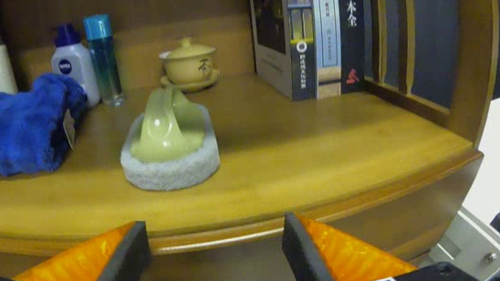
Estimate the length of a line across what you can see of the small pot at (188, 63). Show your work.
Physical size ~ 7.7 cm
Edges: (165, 70), (215, 51)
Apparent size = sqrt((215 - 165)**2 + (70 - 51)**2) = 53 px
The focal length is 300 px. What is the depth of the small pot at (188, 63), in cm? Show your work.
Depth = focal length * physical size / apparent size = 300 * 7.7 / 53 = 43.6 cm
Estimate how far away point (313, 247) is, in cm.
10.4
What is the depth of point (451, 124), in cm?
21.3
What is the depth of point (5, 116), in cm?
24.0
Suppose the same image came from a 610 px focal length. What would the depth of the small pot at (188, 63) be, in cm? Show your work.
Depth = focal length * physical size / apparent size = 610 * 7.7 / 53 = 88.6 cm
